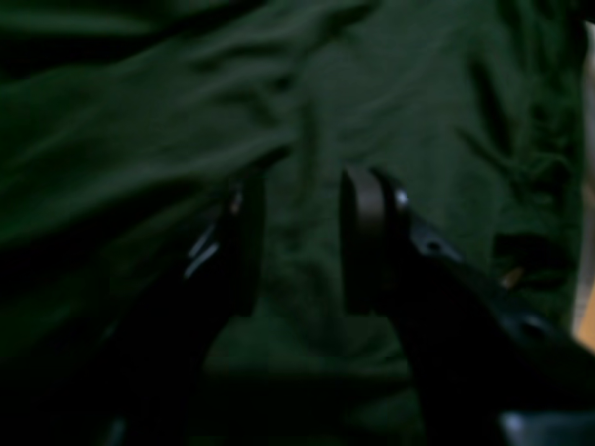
**Question:** Find which of the surface at 437,113 and the surface at 123,155 lies farther from the camera.
**Answer:** surface at 437,113

**Question:** Could you check which is nearer to the camera, the surface at 387,136 or the surface at 589,30?
**Answer:** surface at 387,136

**Question:** Looking at this photo, what's the depth of the surface at 442,180 in cm?
**Answer:** 21.8

**Question:** What is the distance between the surface at 123,155 and the surface at 523,119, measured point to point in cm?
**Answer:** 27.7

**Question:** quick q: the surface at 523,119 under 40cm from the cam? Return a boolean.
**Answer:** True

**Question:** what depth is the surface at 310,287 at
(in cm)
**Answer:** 19.1

**Question:** What distance separates the surface at 589,30 from the surface at 437,113 in cm?
**Answer:** 24.8

